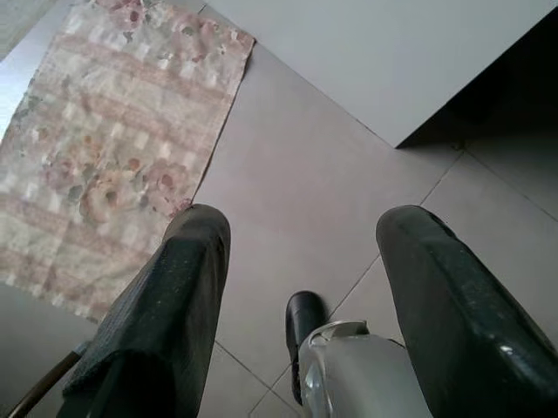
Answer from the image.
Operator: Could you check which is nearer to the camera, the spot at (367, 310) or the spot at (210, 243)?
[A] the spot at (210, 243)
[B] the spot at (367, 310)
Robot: A
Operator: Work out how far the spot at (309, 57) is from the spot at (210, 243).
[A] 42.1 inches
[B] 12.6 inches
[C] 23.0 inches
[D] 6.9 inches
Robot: C
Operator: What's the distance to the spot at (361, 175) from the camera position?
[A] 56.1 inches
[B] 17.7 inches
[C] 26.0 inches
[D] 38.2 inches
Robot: C
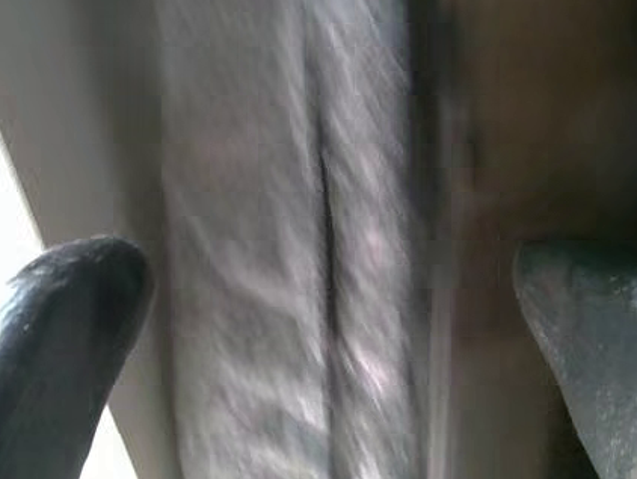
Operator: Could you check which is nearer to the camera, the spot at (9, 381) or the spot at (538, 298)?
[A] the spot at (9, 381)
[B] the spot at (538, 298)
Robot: A
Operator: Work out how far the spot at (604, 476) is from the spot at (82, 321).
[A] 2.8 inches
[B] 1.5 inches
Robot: A
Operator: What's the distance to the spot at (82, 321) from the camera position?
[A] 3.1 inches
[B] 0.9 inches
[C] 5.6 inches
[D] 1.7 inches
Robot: A
